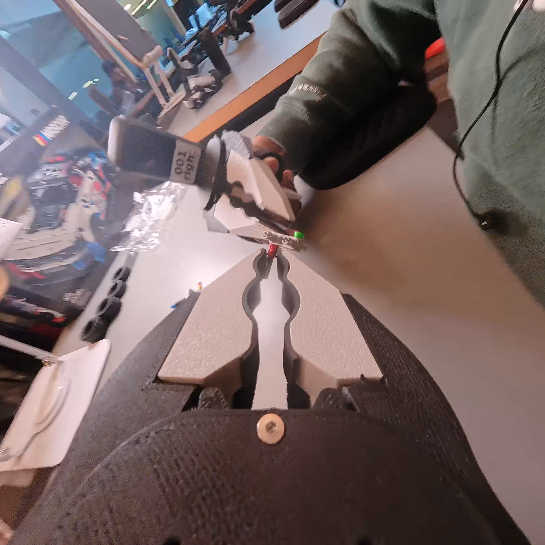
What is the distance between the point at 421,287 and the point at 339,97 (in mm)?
245

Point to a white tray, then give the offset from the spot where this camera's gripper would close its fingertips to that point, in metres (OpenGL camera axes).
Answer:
(56, 407), offset (-0.337, -0.224, -0.203)

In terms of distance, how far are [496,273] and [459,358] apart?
0.231ft

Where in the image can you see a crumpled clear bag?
[150, 215]

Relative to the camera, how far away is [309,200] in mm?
317

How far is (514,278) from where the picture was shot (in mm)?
163

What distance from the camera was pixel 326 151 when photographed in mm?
316

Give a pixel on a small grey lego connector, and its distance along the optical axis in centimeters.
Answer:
(283, 239), 15.2 centimeters

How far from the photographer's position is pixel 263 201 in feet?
0.528

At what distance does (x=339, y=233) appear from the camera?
0.860 ft

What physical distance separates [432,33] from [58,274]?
0.708m

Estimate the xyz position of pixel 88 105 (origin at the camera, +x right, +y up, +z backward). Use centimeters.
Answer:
(-287.5, 262.1, -358.2)

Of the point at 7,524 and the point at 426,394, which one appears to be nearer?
the point at 426,394

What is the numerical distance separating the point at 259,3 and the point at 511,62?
2779 millimetres

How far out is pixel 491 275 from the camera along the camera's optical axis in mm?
170

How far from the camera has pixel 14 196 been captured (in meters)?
0.436

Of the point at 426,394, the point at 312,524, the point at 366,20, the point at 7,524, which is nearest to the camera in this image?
the point at 312,524

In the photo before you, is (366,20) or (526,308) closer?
(526,308)

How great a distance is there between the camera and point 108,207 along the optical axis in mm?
573

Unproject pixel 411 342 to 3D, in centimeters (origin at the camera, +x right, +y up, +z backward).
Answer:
(10.6, -5.3, -17.3)
